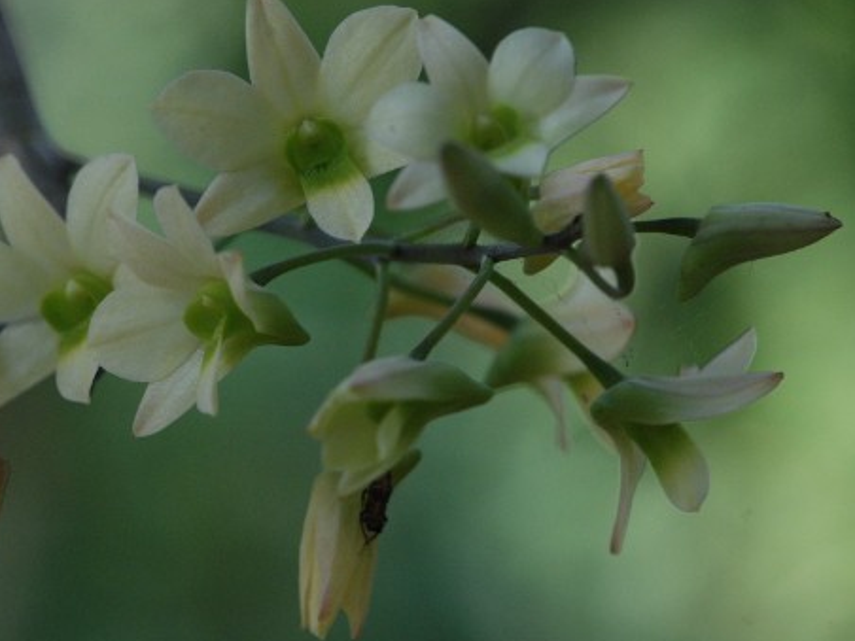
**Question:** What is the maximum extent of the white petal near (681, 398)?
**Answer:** 15mm.

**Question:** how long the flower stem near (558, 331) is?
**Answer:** 14mm.

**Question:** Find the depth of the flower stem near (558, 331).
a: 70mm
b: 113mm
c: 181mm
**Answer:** c

